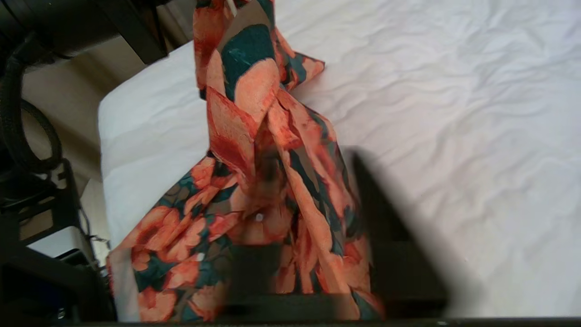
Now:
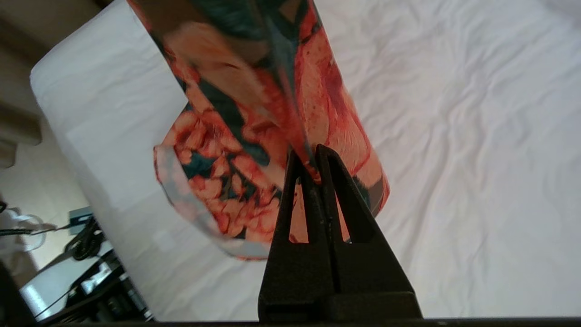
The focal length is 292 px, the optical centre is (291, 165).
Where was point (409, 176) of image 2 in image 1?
[551, 251]
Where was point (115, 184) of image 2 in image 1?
[141, 213]
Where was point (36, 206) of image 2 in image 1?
hidden
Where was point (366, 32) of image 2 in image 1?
[466, 60]
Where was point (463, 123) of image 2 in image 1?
out of view
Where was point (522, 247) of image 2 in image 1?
out of view
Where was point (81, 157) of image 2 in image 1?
[119, 180]
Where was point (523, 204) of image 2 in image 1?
out of view
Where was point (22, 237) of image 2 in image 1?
hidden
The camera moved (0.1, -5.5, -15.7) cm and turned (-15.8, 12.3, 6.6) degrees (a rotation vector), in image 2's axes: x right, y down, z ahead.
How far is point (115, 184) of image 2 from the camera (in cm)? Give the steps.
In image 1: (141, 213)
Lens distortion: small
Corrected for the turn = (141, 213) rotated by (15.8, -12.3, -6.6) degrees = (57, 156)
Disparity in x = 57 - 115 = -58 px
Pixels from centre = 57 - 291 = -234 px
Depth = (focal length * move right - pixels from centre * move ahead) / disparity = (292 * 0.1 - (-234) * (-15.7)) / (-58) = (29.2 - 3673.8) / (-58) = -3644.6 / (-58) = 62.8 cm
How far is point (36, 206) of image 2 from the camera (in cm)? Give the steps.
In image 1: hidden, so can't triangulate
Estimated depth ≈ 128.3 cm
